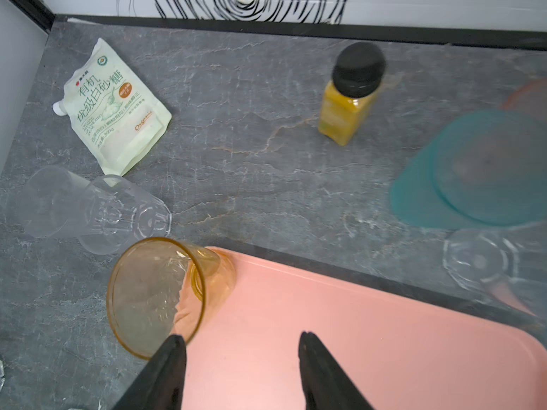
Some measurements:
Distance the end effector must still advance to draw level with the yellow bottle at (350,94)? Round it.
17 centimetres

Given the gripper's current pointing direction, how far ahead of the fingertips is the pink tray at (437,365)? Round it.
9 centimetres

Are the gripper and the yellow bottle at (350,94) aligned to within 5 centimetres? Yes or no?
no

I'm trying to aim at the pink tray at (437,365) — tell me the sideways and up/down shift. Round it.
21 centimetres to the right, then 16 centimetres down

